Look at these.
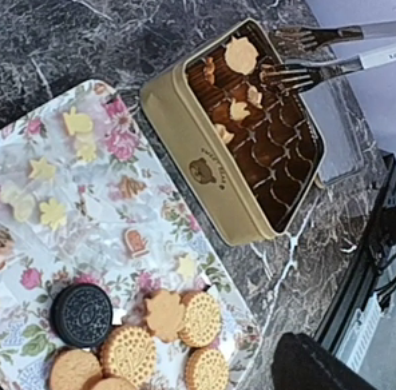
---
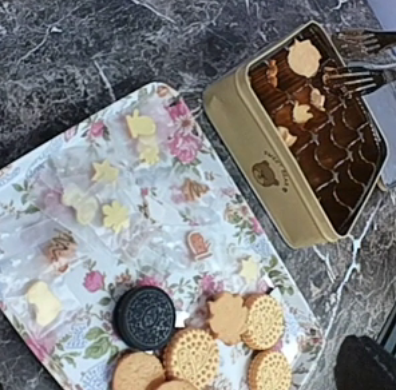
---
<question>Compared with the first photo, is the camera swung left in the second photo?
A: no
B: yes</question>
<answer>B</answer>
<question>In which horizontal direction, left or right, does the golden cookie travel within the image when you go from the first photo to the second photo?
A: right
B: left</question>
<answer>A</answer>
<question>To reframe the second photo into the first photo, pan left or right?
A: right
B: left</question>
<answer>A</answer>
